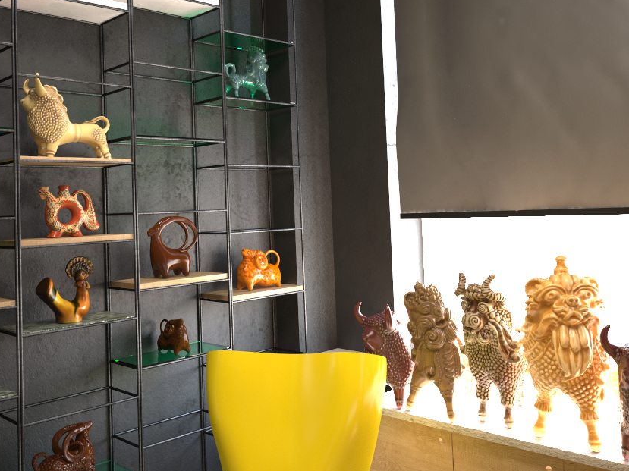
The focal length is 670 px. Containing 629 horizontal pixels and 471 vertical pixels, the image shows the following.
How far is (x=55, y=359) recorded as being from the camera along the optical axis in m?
3.00

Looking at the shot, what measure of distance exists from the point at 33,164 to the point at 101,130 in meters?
0.31

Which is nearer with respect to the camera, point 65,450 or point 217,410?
point 217,410

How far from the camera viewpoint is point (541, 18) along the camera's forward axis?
2.92 metres

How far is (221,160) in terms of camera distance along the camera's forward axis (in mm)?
3605

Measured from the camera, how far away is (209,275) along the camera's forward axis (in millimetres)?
3237

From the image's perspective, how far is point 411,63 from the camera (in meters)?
3.46

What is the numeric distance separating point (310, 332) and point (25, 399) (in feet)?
4.91

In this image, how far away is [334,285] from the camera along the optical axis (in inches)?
156

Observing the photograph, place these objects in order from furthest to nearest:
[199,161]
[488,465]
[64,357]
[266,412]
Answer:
[199,161], [64,357], [488,465], [266,412]

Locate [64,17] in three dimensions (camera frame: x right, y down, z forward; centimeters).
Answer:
(-113, -98, 298)

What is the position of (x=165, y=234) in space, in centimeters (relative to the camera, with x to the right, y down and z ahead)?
(-74, -1, 337)

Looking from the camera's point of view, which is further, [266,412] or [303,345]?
[303,345]

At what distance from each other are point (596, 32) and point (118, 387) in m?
2.66

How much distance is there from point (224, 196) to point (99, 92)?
860mm

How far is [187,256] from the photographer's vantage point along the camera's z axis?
3.23m

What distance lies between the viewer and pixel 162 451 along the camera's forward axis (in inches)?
133

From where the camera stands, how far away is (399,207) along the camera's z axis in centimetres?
368

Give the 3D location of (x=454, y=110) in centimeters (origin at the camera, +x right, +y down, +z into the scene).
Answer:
(70, -62, 329)

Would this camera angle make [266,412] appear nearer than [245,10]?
Yes

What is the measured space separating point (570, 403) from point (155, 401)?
1.90 meters

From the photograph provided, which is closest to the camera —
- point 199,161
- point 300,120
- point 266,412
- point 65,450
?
point 266,412

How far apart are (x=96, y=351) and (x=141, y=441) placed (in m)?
0.45
